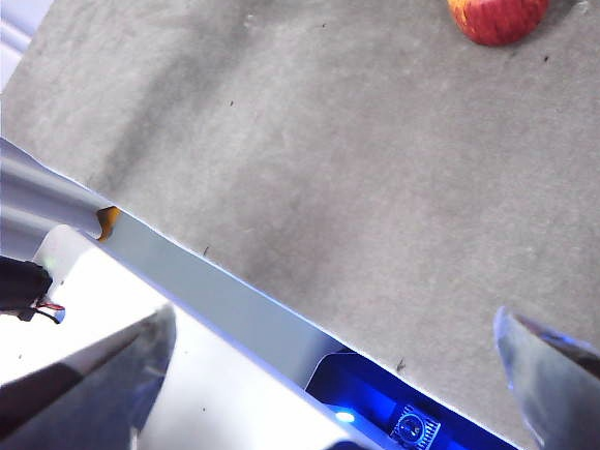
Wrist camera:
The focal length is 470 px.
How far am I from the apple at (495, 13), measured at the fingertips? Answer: 0.276 m
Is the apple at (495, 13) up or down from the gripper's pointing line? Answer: up
